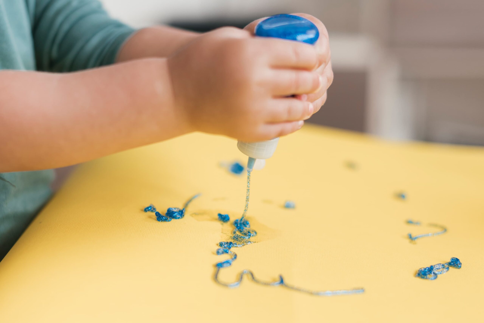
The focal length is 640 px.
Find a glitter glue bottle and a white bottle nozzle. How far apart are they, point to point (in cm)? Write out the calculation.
Glitter glue bottle: at (278, 32), depth ≈ 37.7 cm
White bottle nozzle: at (257, 150), depth ≈ 41.0 cm
Difference in the image plane ≈ 7.0 cm
Depth difference = 41.0 - 37.7 = 3.3 cm
Straight-line distance = √(difference in the image plane² + depth difference²) = √(7.0² + 3.3²) = 7.7 cm
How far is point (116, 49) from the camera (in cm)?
55.8
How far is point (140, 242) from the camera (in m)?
0.415
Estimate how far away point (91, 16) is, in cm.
58.8
